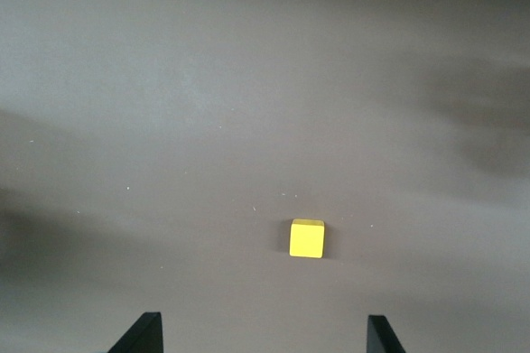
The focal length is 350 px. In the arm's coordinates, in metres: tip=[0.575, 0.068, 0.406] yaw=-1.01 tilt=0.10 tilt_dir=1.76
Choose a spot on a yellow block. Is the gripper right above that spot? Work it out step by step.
Yellow block: at (308, 231)
Spot straight below the gripper: (306, 213)
Offset right in the picture ≈ 0.005 m
Offset up in the picture ≈ -0.021 m
Picture right, in the arm's axes = (cos(yaw), sin(yaw)) = (cos(-1.01), sin(-1.01)) = (0.532, -0.847)
Picture up, in the arm's axes = (-sin(yaw), cos(yaw)) = (0.847, 0.532)
Move = offset right × picture right + offset up × picture up = 0.005 × (0.532, -0.847) + (-0.021) × (0.847, 0.532) = (-0.015, -0.015) m
Target = tip + move = (0.575, 0.068) + (-0.015, -0.015) = (0.560, 0.053) m
Distance to move = √((-0.015)² + (-0.015)²) = 0.021 m
Lined up (within 0.02 m)? 0.021 ≥ 0.02, so no
